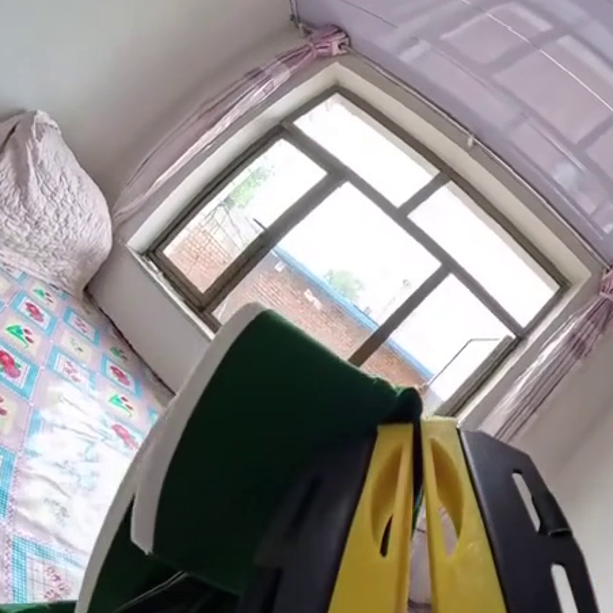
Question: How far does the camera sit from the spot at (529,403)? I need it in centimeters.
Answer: Around 186.0 cm.

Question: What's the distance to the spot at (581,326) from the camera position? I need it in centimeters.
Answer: Around 186.8 cm.

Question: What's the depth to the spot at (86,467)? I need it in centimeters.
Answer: Around 115.4 cm.

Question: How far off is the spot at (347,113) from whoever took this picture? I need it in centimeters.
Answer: Around 294.8 cm.

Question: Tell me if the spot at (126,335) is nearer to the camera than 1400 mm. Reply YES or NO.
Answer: NO.

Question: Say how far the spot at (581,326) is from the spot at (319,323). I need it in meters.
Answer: Around 1.616 m.

